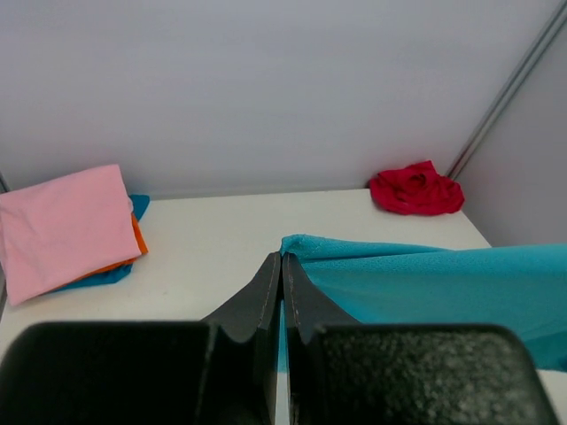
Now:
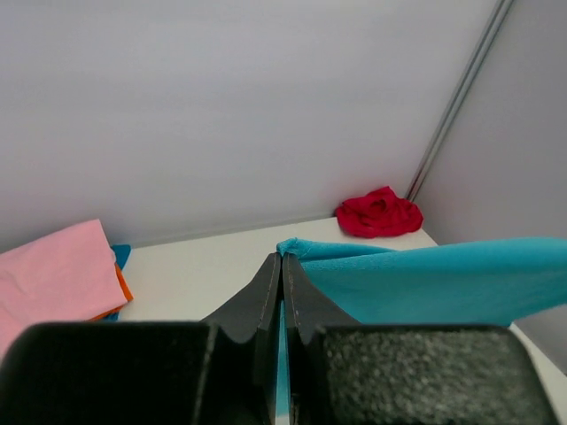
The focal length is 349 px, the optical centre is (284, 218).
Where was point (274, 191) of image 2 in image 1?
[306, 153]
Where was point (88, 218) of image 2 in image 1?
[107, 162]
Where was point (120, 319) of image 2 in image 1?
[133, 271]
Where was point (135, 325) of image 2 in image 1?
on the gripper
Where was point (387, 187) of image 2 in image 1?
[429, 161]
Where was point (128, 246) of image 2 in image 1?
[147, 197]
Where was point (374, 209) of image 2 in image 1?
[412, 184]
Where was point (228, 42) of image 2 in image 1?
out of view
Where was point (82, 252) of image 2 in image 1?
[98, 198]
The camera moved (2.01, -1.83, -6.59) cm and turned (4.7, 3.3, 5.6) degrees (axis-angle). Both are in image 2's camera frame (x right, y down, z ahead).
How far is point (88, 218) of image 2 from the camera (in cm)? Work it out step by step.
Match in image 1: (107, 162)
Lens distortion: small
Without the rotation = (107, 162) rotated by (-4.7, -3.3, -5.6) degrees = (79, 209)
Parallax in x = 79 − 88 = -9 px, too small to triangulate
Estimated depth ≈ 78.5 cm
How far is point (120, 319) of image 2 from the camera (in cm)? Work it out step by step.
Match in image 1: (133, 271)
Lens distortion: small
Without the rotation = (133, 271) rotated by (-4.7, -3.3, -5.6) degrees = (113, 319)
Parallax in x = 113 − 120 = -7 px, too small to triangulate
Estimated depth ≈ 70.9 cm
